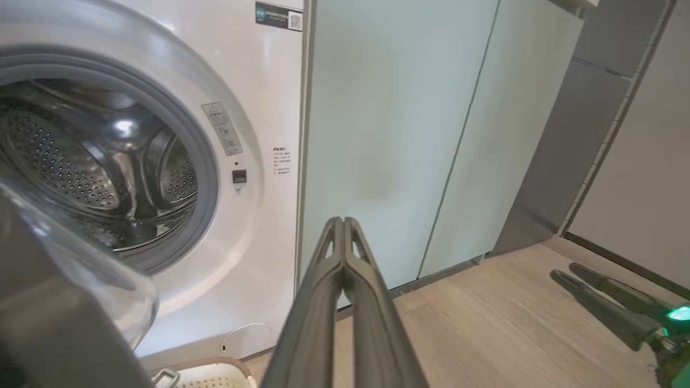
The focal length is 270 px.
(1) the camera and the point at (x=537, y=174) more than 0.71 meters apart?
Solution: Yes
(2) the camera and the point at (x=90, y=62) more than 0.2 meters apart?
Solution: Yes
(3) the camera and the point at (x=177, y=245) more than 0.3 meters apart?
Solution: Yes
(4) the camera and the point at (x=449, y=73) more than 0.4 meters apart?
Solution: Yes
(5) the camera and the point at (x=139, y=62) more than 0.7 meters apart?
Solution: No
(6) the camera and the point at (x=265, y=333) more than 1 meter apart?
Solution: No
